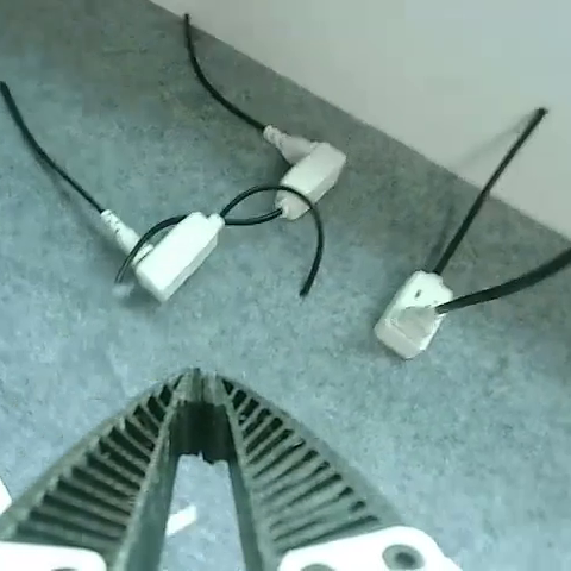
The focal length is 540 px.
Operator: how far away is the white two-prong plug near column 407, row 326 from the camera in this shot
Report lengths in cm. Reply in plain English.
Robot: In camera coordinates, the white two-prong plug near column 407, row 326 has a depth of 31.9 cm.
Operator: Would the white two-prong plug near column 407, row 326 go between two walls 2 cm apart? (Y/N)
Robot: N
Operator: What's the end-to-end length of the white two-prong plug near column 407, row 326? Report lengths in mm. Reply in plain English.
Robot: Measured end to end, the white two-prong plug near column 407, row 326 is approximately 56 mm.
